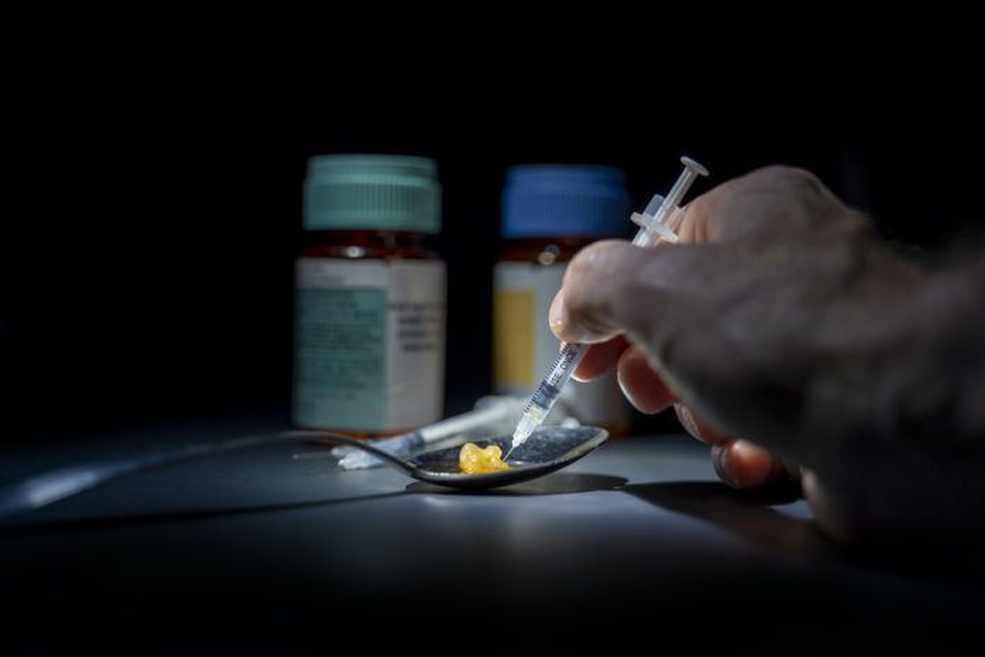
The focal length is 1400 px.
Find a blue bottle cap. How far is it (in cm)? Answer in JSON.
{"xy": [565, 201], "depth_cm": 53.6}
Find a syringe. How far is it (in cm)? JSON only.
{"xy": [576, 353], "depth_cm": 45.9}
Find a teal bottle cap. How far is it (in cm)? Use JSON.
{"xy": [372, 194], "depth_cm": 50.9}
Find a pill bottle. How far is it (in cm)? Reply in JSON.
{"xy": [370, 296], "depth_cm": 50.3}
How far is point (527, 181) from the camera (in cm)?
54.6
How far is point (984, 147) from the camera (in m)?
0.548
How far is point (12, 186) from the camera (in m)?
0.595
